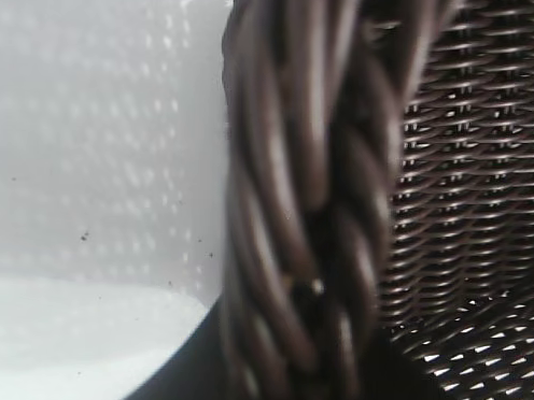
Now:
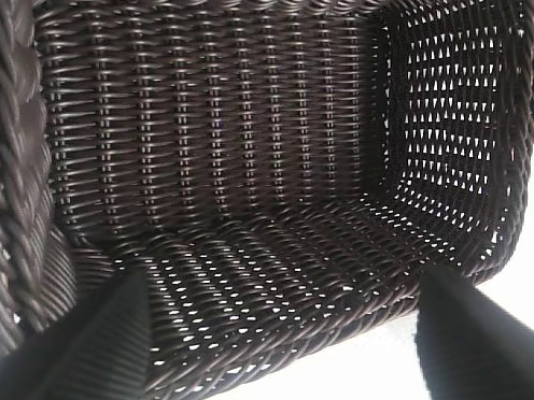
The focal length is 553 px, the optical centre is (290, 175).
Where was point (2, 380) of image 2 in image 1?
on the gripper
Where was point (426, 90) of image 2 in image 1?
out of view
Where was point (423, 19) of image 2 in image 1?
out of view
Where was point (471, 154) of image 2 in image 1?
out of view
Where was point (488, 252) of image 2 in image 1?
out of view
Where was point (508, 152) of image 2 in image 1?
out of view
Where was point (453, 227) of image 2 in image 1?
out of view
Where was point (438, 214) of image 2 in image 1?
out of view
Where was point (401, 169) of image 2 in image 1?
out of view
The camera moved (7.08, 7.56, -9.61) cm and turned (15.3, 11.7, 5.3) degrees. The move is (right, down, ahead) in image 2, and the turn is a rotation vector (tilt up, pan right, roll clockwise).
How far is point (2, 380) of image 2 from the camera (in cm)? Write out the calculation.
Same point in image 1: it moves with the camera, so can't triangulate
Depth: about 7.1 cm
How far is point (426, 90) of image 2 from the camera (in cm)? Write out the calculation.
Same point in image 1: out of view, so can't triangulate
Depth: about 35.0 cm
